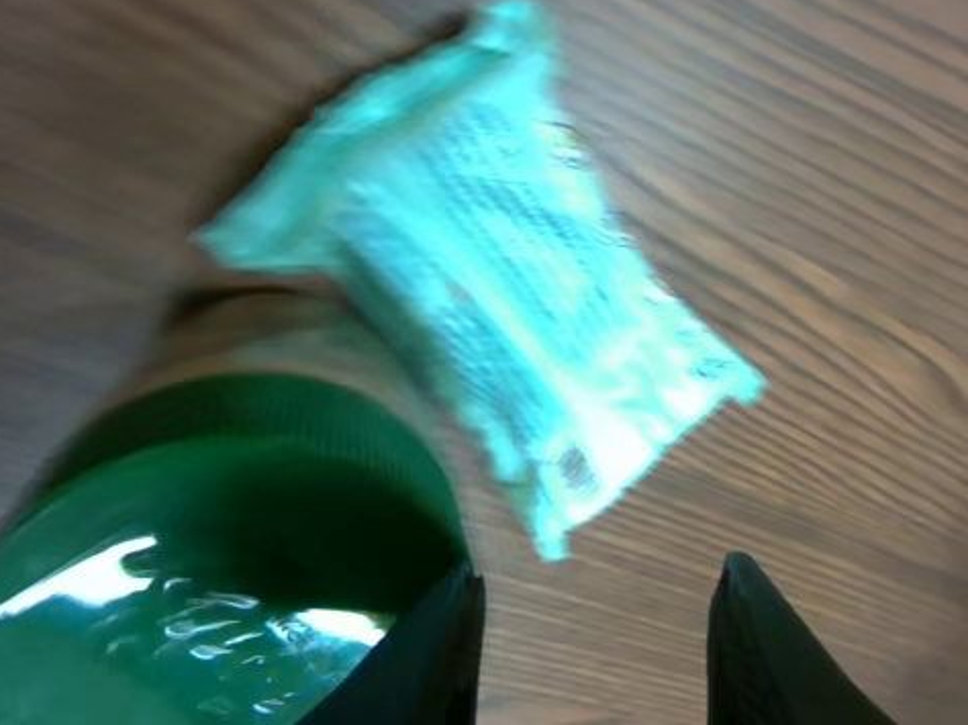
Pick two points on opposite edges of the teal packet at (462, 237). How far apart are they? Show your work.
Actual size ≈ 12.8 cm
Opposite edges: (345, 94), (651, 467)
Size in the image = √((651 - 345)² + (467 - 94)²) = 482 px
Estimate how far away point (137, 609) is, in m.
0.084
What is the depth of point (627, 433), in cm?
19.0
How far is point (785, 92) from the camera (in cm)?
18.1
